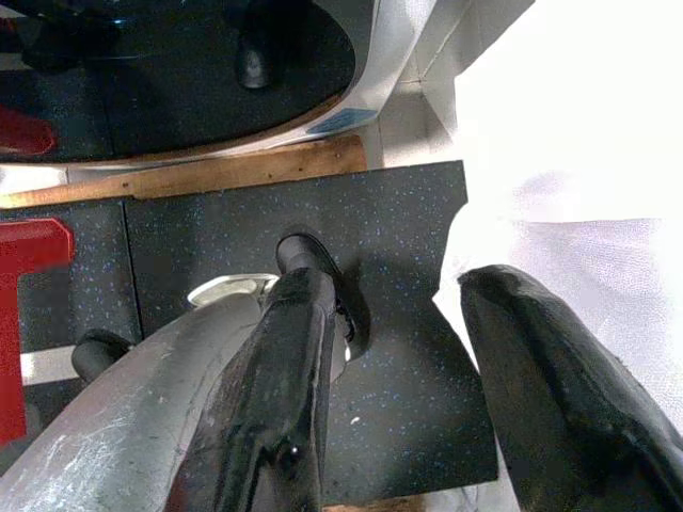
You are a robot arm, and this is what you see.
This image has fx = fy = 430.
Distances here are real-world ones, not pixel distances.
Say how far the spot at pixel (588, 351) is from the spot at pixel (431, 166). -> 578 mm
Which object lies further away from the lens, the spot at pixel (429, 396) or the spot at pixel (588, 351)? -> the spot at pixel (429, 396)
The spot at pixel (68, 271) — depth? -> 608 mm
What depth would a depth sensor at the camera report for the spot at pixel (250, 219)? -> 615 mm
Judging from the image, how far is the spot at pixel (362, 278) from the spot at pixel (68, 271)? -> 416 mm
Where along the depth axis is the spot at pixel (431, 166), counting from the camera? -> 620 mm
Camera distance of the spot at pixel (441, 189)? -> 622 mm
